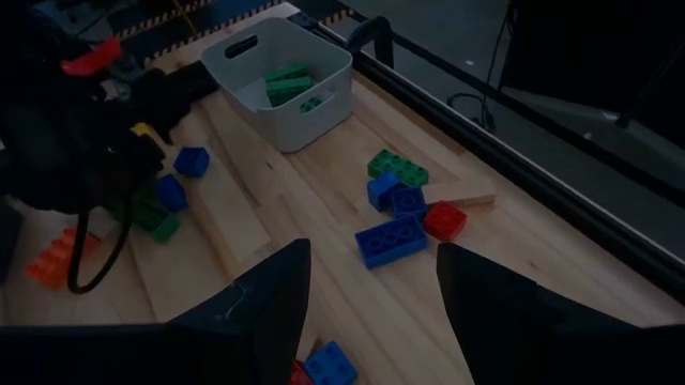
Q1. Always grabbing the leftmost remaining item in view, which of the orange block near (48, 268) or the blue brick near (393, 240) gets picked second?
A1. the blue brick

Q2. Which way, right or left, is the wrong direction to pan the camera to centre the orange block near (48, 268)?
A2. right

